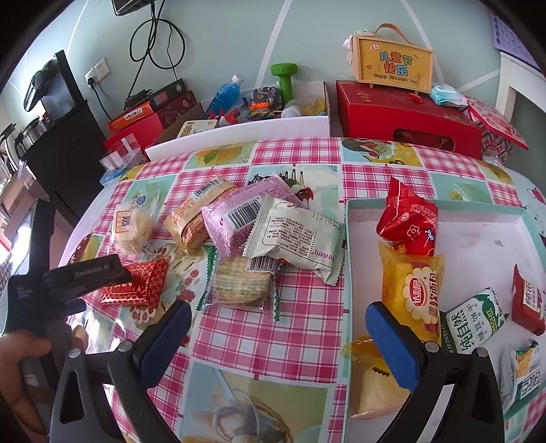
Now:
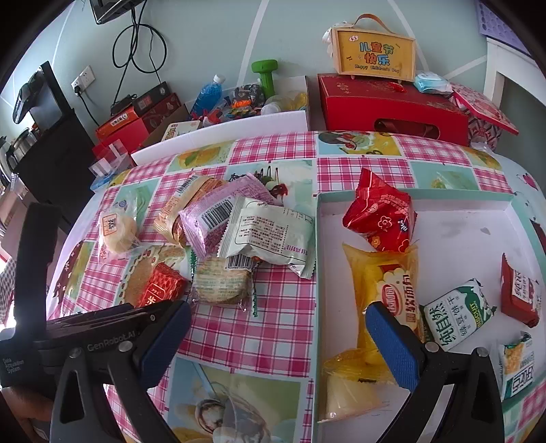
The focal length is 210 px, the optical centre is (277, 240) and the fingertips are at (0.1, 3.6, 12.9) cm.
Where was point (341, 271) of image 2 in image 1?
[368, 278]
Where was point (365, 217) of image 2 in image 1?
[397, 226]
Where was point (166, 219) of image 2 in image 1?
[178, 219]
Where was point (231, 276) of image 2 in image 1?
[254, 278]
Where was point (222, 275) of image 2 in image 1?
[243, 276]
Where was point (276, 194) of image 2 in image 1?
[302, 198]
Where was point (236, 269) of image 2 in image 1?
[259, 271]
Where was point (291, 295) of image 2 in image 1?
[319, 300]
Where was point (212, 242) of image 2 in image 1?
[237, 242]
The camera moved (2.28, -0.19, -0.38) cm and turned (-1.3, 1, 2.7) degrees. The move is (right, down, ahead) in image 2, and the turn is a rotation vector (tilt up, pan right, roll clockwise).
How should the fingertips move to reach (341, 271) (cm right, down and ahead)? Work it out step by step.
In image 1: (368, 278)
Lens distortion: too large to triangulate
Depth ≈ 17.4 cm
Right of the camera ≈ 5.5 cm
Down from the camera ≈ 2.7 cm
Offset = (right, down, depth) − fingertips = (5.5, 2.7, 17.4) − (0.1, 3.6, 12.9) = (5.4, -0.9, 4.5) cm
Between the fingers? no
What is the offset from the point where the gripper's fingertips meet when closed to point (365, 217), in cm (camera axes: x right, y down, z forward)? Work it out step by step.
In image 1: (397, 226)
Lens distortion: too large to triangulate
Depth ≈ 14.7 cm
Right of the camera ≈ 6.6 cm
Down from the camera ≈ -1.7 cm
Offset = (right, down, depth) − fingertips = (6.6, -1.7, 14.7) − (0.1, 3.6, 12.9) = (6.5, -5.3, 1.8) cm
Between the fingers? no
